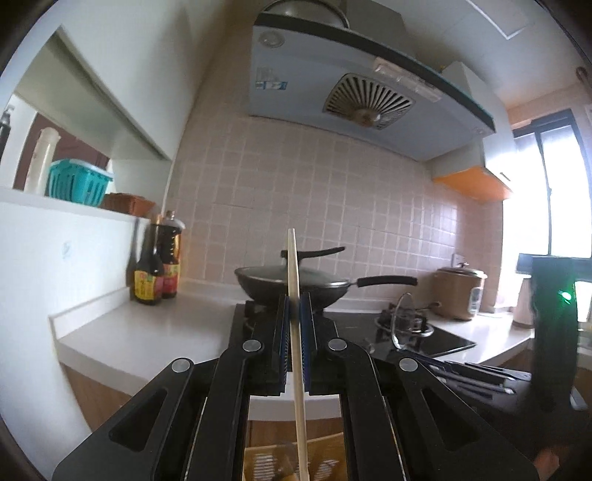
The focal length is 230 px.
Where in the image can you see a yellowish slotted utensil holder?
(258, 464)

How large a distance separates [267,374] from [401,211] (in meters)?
1.071

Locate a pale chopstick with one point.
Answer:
(293, 281)

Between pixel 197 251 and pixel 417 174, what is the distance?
109.0cm

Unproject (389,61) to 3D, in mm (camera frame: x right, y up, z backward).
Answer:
(249, 487, -416)

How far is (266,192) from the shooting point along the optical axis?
34.15 inches

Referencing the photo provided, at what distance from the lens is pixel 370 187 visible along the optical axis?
37.58 inches

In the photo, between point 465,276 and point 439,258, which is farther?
point 439,258

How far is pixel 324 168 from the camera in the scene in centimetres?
91.2

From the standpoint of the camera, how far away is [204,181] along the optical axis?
32.22 inches

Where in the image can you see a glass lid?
(407,315)

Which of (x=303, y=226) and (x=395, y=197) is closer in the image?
(x=303, y=226)

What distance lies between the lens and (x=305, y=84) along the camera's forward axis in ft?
2.102

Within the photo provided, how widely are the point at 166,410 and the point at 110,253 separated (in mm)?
593

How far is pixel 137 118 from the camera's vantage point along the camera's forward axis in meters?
0.430

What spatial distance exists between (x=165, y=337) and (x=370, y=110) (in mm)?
928

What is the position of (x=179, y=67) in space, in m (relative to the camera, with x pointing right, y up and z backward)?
(-0.403, 0.614, -0.528)

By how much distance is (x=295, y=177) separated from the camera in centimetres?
88.9

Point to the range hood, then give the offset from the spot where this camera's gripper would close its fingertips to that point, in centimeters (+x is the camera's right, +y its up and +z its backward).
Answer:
[366,99], offset (25.0, 55.2, -53.0)

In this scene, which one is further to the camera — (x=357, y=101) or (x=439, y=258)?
(x=439, y=258)

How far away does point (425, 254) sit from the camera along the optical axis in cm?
102.2
